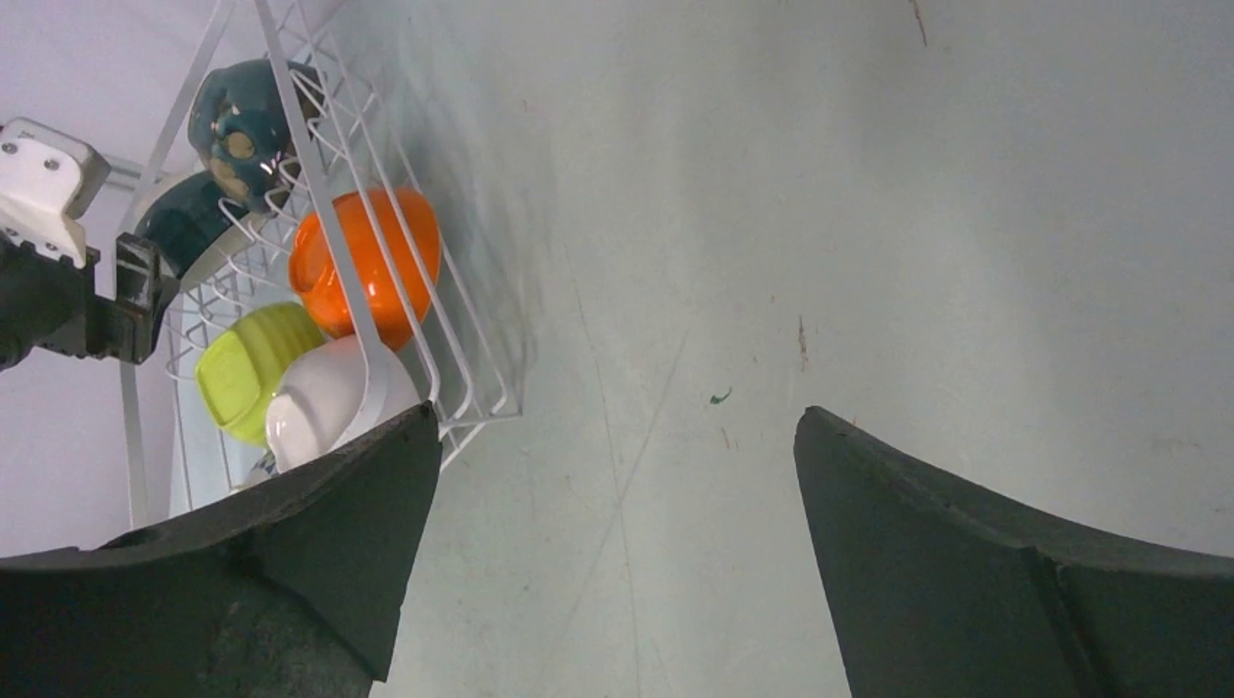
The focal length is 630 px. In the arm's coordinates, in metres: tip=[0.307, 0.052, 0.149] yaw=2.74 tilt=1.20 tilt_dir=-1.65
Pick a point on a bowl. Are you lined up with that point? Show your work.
Bowl: pixel (310, 265)
Where the gripper would land if lowered vertically: (837, 441)
Offset right in the picture: about -0.297 m
Offset up in the picture: about 0.116 m
Picture right, in the arm's axes = (cos(yaw), sin(yaw)) = (cos(2.74), sin(2.74)) = (-0.920, 0.391)
Picture up, in the arm's axes = (-sin(yaw), cos(yaw)) = (-0.391, -0.920)
Move = offset right * picture right + offset up * picture up = -0.297 * (-0.920, 0.391) + 0.116 * (-0.391, -0.920) = (0.228, -0.223) m
Target = tip + move = (0.307, 0.052) + (0.228, -0.223) = (0.535, -0.171) m
Length of the move = sqrt(0.228^2 + (-0.223)^2) = 0.319 m
Lined up (within 0.02 m)? 0.319 >= 0.02, so no
